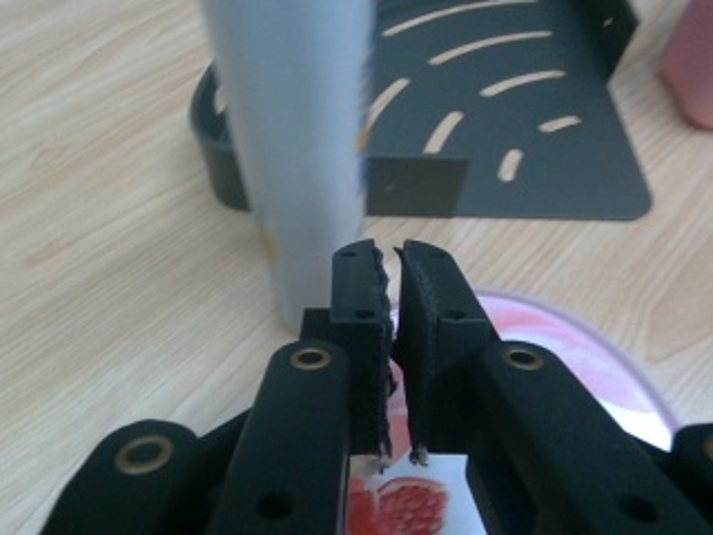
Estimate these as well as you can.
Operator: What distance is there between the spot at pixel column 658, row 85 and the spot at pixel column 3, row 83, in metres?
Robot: Around 0.393 metres.
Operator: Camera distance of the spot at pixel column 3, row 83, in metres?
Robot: Around 0.283 metres.
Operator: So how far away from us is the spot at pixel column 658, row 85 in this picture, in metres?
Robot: Around 0.292 metres.
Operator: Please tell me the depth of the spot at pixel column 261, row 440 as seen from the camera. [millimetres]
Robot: Around 57 millimetres.
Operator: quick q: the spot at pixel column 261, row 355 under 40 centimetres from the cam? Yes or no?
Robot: Yes.
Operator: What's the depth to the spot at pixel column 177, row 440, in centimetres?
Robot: Around 6.0 centimetres.
